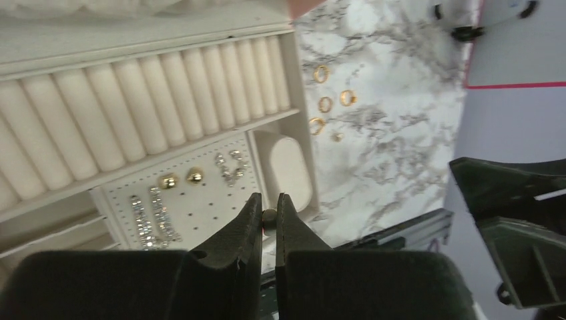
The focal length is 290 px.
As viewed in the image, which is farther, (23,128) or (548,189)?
(548,189)

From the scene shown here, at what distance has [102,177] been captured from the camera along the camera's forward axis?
0.545 feet

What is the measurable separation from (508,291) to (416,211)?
41.5cm

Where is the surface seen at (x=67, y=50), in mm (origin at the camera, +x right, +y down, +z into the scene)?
(-106, -55, 139)

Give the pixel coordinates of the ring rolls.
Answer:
[133,113]

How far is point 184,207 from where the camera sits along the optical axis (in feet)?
0.655

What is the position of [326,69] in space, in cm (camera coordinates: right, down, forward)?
(5.0, -11.6, 35.6)

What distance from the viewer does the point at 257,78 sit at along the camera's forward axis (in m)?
0.223

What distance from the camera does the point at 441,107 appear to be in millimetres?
567

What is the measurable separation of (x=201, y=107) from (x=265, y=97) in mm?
54

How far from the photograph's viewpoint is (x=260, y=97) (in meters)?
0.227

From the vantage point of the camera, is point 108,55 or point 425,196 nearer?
point 108,55

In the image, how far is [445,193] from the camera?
2.237 ft

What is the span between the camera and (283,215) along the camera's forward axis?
10.8cm

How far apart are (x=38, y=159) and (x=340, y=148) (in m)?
0.328

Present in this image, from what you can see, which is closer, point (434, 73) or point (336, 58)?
point (336, 58)

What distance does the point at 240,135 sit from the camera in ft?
0.715

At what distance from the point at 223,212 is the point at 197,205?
0.022 meters

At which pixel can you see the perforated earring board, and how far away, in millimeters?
(200,207), 208 millimeters
